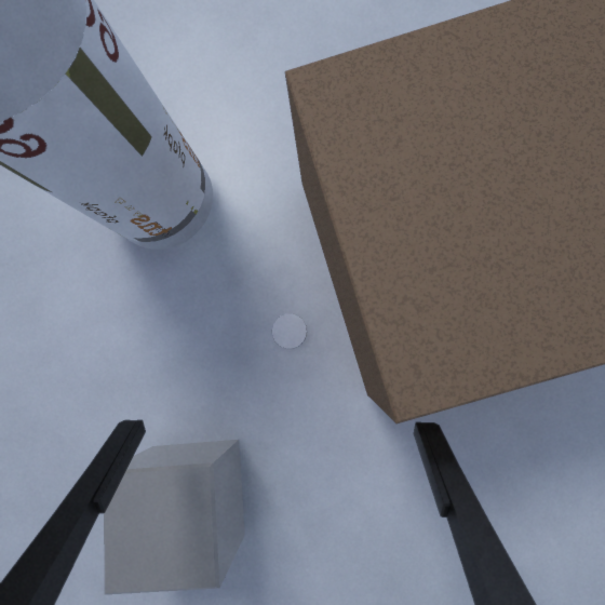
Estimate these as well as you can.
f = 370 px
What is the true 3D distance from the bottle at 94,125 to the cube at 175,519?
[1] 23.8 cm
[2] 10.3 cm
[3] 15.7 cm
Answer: 3
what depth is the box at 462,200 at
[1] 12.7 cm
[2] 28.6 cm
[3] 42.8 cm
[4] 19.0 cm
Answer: 1
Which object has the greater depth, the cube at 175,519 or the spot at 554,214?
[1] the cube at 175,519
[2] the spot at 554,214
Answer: 1
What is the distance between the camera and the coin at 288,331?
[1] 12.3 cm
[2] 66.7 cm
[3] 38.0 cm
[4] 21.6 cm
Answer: 4
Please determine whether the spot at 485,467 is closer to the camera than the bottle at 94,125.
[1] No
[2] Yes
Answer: 1
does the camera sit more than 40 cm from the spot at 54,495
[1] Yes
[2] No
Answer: 2
